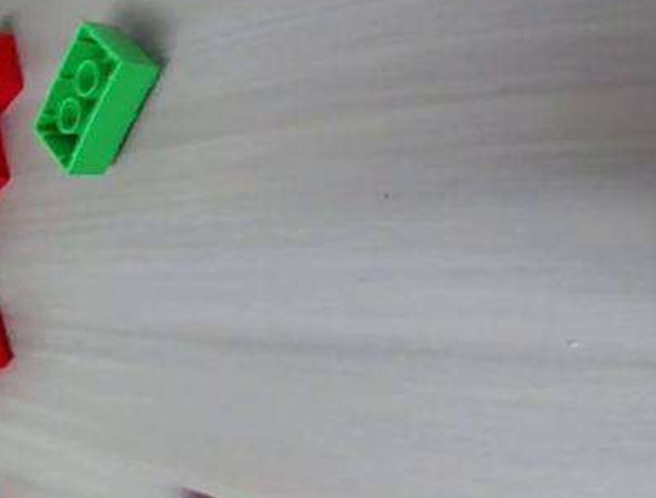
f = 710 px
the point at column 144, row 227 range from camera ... 25.2 cm
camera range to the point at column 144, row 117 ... 25.0 cm
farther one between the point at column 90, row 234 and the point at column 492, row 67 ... the point at column 90, row 234
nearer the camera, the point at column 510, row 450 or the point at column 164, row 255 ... the point at column 510, row 450
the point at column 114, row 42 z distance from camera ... 23.2 cm
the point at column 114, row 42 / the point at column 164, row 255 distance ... 7.8 cm
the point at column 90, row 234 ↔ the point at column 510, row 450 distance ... 17.9 cm
